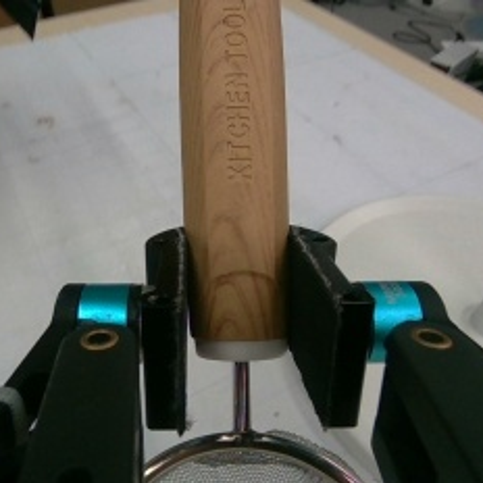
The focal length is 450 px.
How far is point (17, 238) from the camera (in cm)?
30.6
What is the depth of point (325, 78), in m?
0.452
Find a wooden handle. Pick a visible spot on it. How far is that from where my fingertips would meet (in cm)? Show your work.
Where the fingertips would meet: at (224, 275), depth ≈ 11.2 cm
Wooden handle: at (234, 138), depth ≈ 9.4 cm
Ahead = object depth - fingertip depth = 9.4 - 11.2 = -1.8 cm
Right of the fingertips ≈ 0.1 cm
Down from the fingertips ≈ -3.0 cm
Straight-line distance = sqrt(ahead^2 + right^2 + down^2) = sqrt((-1.8)^2 + 0.1^2 + (-3.0)^2) = 3.5 cm
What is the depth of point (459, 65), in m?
1.715
